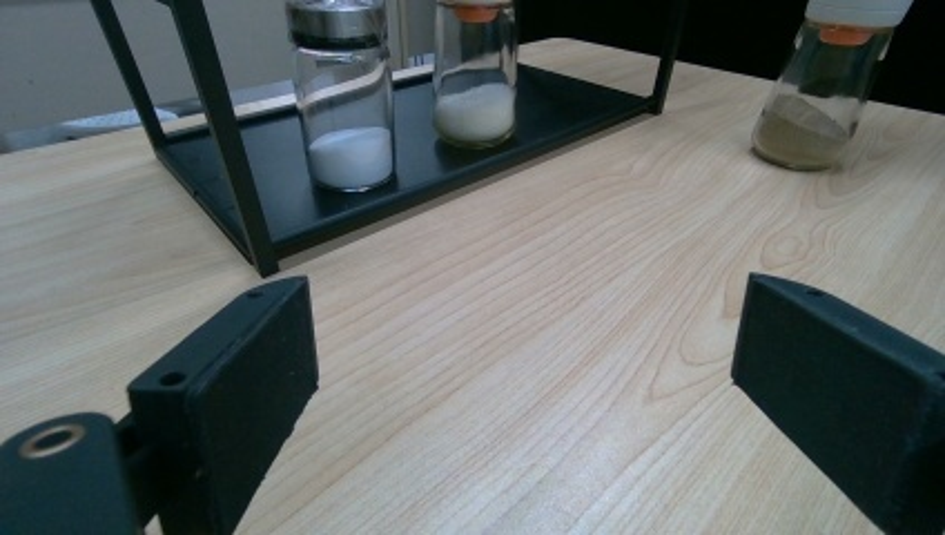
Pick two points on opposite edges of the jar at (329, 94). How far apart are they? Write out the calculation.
Physical size ≈ 5.6 cm
Opposite edges: (297, 98), (390, 89)
Size in pixels = √((390 - 297)² + (98 - 89)²) = 93 px
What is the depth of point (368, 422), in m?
0.189
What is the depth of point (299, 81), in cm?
28.6
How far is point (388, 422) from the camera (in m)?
0.189
